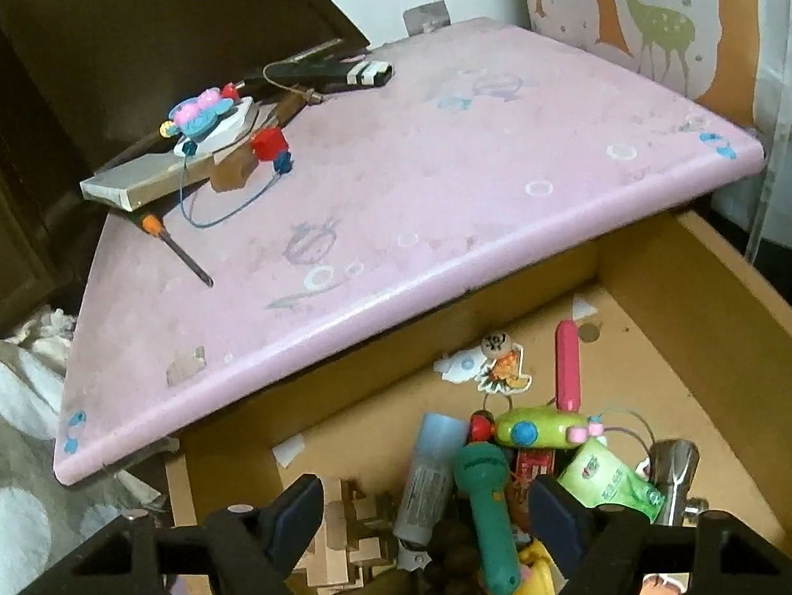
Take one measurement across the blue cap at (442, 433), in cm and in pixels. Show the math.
Real size ~ 2.9 cm
Edges: (436, 456), (448, 416)
Size in pixels = sqrt((448 - 436)**2 + (456 - 416)**2) = 42 px
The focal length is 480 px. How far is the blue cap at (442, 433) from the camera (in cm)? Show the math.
Depth = focal length * real size / size in pixels = 480 * 2.9 / 42 = 33.1 cm
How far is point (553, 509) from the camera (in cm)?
11.5
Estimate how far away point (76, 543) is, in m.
0.247
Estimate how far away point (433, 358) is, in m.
0.412
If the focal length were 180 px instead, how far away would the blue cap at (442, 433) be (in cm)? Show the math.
Depth = focal length * real size / size in pixels = 180 * 2.9 / 42 = 12.4 cm
